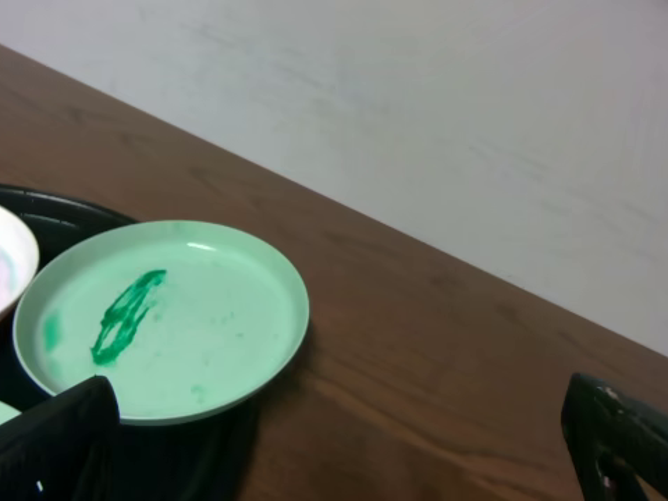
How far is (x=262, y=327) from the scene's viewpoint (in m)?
0.342

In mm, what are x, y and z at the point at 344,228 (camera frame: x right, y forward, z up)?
(13, 587, 28)

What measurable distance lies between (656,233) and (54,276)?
2.079ft

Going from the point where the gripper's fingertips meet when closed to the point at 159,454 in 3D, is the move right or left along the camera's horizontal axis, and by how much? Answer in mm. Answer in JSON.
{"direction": "left", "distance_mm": 97}

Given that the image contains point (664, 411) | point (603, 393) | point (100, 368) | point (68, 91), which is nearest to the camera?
point (603, 393)

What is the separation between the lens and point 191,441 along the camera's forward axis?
0.867 feet

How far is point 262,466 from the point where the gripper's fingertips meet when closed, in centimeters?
20.3

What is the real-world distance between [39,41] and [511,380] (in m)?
0.811

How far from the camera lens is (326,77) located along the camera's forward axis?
58.1 cm

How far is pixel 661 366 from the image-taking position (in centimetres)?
56.7

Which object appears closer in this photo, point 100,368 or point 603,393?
point 603,393

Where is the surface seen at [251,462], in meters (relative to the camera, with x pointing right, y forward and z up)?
(-0.049, 0.269, -0.127)

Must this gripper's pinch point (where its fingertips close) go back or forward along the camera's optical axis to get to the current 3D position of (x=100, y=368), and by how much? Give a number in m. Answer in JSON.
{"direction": "forward", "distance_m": 0.183}

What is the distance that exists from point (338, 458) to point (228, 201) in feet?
1.127

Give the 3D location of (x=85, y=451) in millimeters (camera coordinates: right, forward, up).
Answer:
(-47, 85, -38)

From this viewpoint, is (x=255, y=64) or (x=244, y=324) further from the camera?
(x=255, y=64)

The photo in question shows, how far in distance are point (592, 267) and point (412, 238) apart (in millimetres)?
234

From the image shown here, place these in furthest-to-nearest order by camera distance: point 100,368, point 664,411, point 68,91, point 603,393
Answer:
point 68,91, point 664,411, point 100,368, point 603,393

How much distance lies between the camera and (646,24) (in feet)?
1.559

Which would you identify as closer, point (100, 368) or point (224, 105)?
point (100, 368)

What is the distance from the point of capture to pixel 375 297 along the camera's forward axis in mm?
476

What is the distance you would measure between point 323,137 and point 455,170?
0.596 feet

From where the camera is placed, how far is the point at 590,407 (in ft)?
0.282

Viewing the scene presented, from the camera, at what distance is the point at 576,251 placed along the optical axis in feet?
1.913

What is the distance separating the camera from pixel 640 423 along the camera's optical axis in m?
0.072

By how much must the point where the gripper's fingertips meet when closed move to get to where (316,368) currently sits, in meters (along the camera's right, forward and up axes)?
(-0.013, 0.262, -0.058)

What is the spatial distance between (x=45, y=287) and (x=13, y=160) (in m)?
0.237
